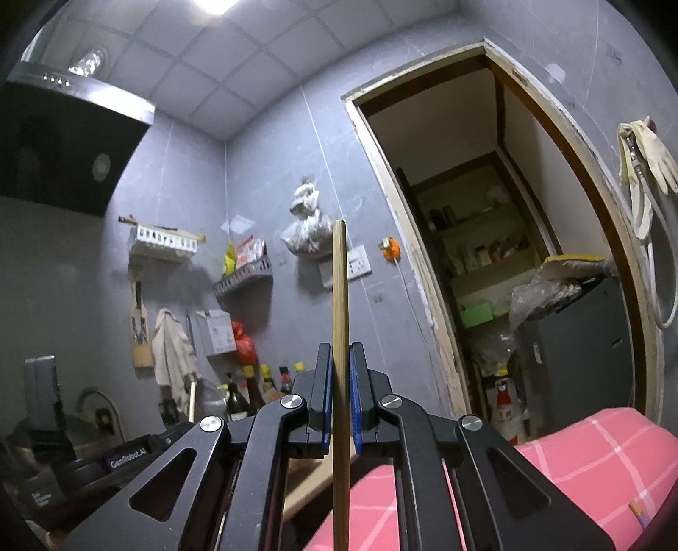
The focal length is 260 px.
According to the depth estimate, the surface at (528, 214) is 149 centimeters from the camera.
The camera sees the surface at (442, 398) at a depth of 64 centimeters.
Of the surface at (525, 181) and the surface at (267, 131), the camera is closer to the surface at (267, 131).
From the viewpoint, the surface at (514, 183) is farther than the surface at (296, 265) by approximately 62 centimeters.
